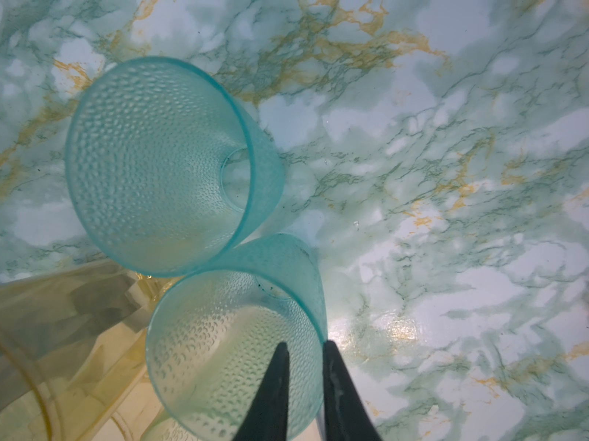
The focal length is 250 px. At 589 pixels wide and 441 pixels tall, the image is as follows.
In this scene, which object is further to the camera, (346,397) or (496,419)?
(496,419)

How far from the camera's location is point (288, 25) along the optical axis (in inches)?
7.38

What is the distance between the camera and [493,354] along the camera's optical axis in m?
0.203

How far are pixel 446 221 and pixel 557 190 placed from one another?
0.082 metres

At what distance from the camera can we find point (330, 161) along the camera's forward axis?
0.198 m

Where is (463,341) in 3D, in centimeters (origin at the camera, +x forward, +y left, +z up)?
(20.5, -14.2, -9.5)

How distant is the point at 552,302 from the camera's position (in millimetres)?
190

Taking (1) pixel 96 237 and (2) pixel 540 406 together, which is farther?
(2) pixel 540 406

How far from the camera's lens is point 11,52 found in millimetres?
222

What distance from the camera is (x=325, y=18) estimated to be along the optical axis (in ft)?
0.600

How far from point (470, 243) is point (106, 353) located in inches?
9.47

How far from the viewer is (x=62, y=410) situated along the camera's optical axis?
9.3 cm

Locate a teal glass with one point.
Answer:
[230, 355]

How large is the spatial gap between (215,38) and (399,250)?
218mm

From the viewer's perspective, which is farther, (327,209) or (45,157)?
(45,157)

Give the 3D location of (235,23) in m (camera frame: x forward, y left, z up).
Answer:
(0.193, 0.046, 0.145)

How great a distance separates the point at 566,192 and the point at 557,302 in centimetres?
8.2

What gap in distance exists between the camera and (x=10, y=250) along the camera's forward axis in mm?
254
